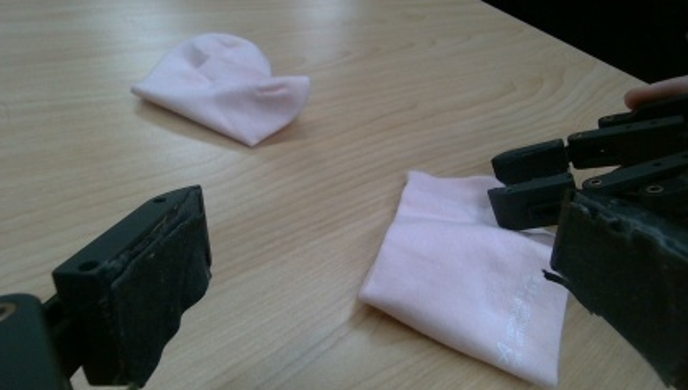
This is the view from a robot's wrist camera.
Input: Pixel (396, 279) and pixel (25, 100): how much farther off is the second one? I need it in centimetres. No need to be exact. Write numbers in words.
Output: Six centimetres
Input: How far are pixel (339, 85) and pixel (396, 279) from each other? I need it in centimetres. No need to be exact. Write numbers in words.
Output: Nineteen centimetres
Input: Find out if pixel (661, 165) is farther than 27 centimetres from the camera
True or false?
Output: False
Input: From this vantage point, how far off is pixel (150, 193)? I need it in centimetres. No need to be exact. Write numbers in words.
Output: Seventeen centimetres
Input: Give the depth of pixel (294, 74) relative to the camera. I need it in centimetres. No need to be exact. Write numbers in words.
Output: Twenty-eight centimetres
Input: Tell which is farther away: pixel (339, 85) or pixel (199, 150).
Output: Pixel (339, 85)
